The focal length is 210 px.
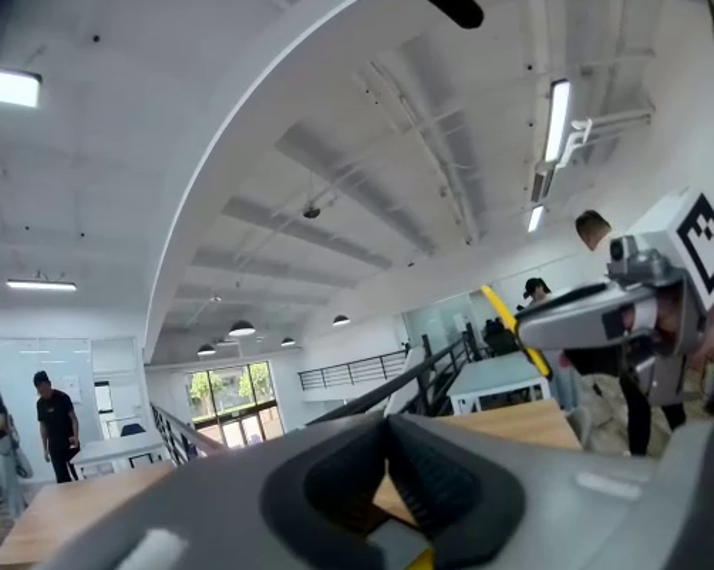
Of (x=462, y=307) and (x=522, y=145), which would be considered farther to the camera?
(x=462, y=307)

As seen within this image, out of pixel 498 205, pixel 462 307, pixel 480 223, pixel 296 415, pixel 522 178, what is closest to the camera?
pixel 522 178

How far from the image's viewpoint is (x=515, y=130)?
2128 millimetres

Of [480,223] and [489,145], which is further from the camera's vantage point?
[480,223]

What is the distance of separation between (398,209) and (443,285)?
278.7 centimetres

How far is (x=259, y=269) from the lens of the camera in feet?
15.662

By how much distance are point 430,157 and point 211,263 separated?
13.789 feet

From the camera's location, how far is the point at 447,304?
5784mm

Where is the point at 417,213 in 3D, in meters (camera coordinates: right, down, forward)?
(1.230, -1.501, 4.282)

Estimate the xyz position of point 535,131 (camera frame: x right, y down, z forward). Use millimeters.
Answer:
(2375, -2232, 2079)

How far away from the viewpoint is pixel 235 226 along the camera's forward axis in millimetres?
3462

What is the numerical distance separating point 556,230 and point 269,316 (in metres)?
9.001

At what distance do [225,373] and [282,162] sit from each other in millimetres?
6262

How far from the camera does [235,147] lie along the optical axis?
77.8cm

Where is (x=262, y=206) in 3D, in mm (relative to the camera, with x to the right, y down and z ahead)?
(-1537, -1281, 3329)

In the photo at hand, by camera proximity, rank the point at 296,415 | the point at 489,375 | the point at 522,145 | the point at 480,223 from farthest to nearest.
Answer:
the point at 296,415 → the point at 480,223 → the point at 522,145 → the point at 489,375

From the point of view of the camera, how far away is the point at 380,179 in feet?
10.452

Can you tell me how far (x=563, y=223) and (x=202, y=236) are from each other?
7.338 m

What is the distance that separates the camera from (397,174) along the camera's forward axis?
122.78 inches

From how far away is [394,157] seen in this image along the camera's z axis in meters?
2.766

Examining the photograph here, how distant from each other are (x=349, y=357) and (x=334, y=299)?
6.722 feet

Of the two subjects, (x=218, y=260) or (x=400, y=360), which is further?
(x=400, y=360)

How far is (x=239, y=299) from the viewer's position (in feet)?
17.700
